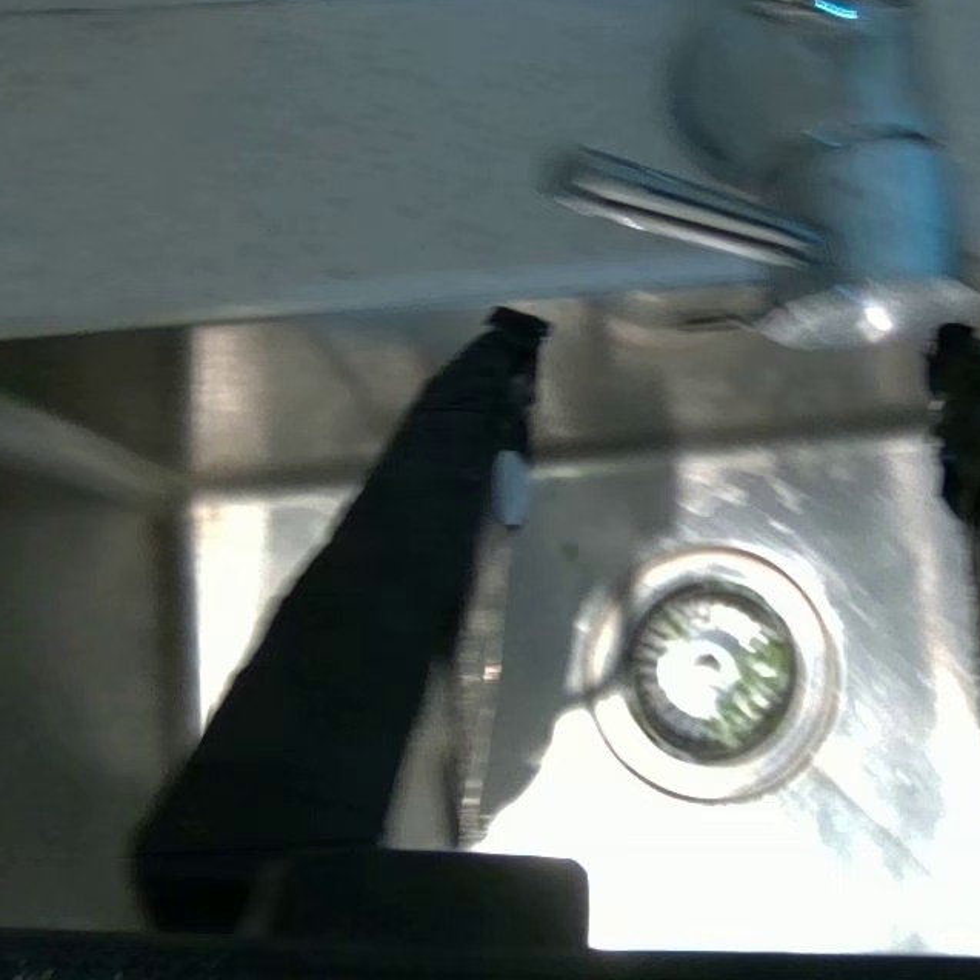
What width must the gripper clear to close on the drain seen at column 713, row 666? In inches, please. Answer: 4.4 in
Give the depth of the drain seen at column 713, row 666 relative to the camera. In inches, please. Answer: 18.1 in
